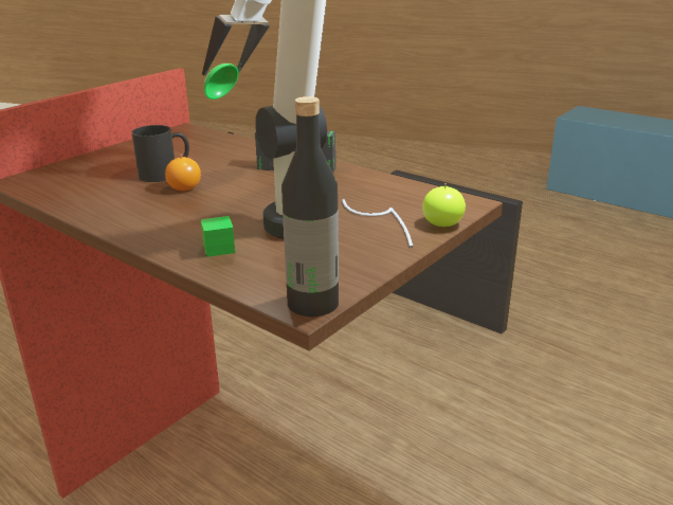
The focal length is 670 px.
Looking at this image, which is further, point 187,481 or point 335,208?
point 187,481

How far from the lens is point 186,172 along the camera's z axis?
53.25 inches

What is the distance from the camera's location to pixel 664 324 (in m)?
2.632

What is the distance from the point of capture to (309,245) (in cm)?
90.5

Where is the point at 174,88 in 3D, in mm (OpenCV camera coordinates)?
(-432, -436, 1775)

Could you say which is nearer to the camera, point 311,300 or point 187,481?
point 311,300

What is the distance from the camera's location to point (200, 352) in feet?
7.038

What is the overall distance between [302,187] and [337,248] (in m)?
0.111

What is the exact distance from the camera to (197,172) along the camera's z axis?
1.371 metres

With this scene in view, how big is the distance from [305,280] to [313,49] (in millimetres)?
361

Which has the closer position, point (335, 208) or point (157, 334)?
point (335, 208)

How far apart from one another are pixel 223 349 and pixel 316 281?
164.7cm

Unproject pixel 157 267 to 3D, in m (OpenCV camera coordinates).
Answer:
(-0.297, 0.025, 1.106)

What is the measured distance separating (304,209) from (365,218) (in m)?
0.387

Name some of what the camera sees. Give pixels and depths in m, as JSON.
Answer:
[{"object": "bowl", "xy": [220, 80], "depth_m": 1.393}, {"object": "block", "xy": [218, 236], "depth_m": 1.114}, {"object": "bottle", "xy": [310, 220], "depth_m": 0.889}, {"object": "mug", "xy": [155, 150], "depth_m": 1.408}]

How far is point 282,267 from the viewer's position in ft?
3.576

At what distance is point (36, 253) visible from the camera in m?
1.590

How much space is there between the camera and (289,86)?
41.68 inches
